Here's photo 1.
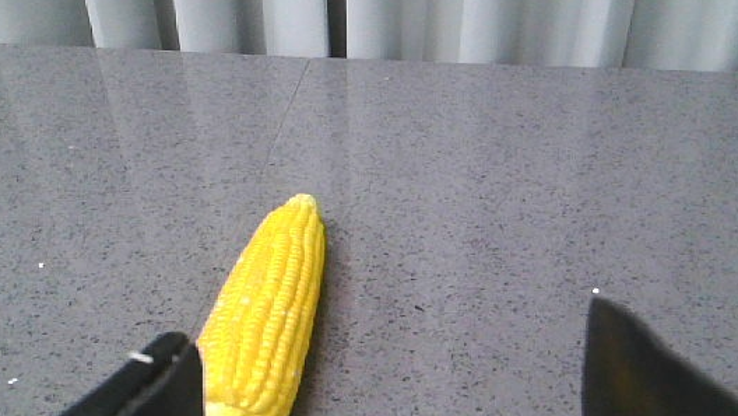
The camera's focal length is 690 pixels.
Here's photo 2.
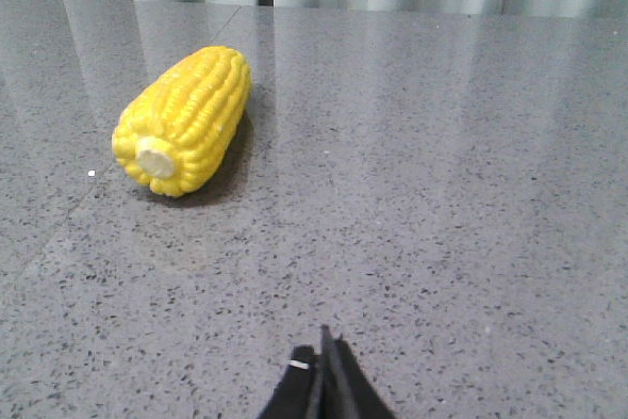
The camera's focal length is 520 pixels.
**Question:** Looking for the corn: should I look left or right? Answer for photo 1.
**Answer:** left

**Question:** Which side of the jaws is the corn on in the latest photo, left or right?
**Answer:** left

